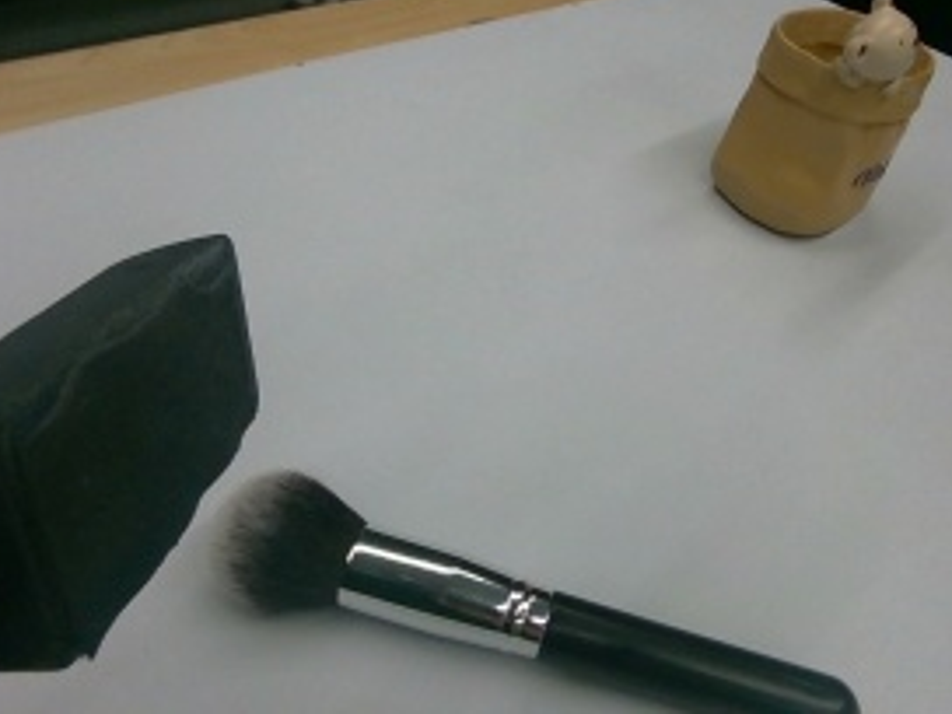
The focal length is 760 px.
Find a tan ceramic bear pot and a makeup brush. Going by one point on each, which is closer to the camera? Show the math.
Tan ceramic bear pot: at (834, 92), depth: about 29.8 cm
Makeup brush: at (302, 554), depth: about 17.8 cm
Depths: 17.8 < 29.8
Answer: makeup brush
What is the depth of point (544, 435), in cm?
23.9
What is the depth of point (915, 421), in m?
0.269
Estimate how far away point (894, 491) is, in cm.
24.3
